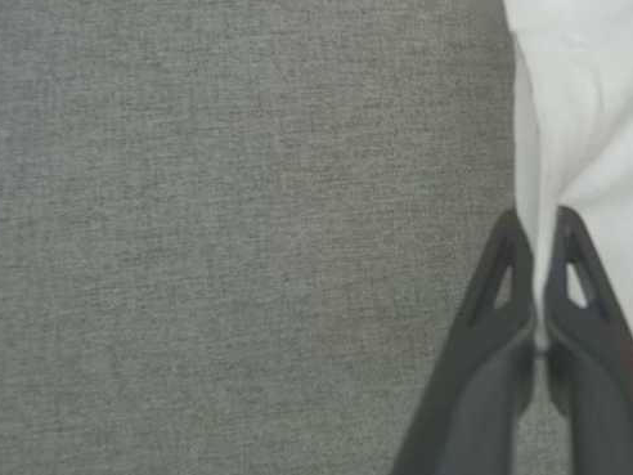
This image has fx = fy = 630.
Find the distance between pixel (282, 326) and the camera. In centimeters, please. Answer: 19.0 centimeters
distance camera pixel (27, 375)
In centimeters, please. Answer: 19.9 centimeters
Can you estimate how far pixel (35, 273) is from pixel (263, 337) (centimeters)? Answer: 6.4 centimeters
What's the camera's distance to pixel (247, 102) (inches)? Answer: 7.7 inches
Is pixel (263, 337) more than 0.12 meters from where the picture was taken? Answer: yep
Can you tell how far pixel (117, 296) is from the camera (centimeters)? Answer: 19.7 centimeters
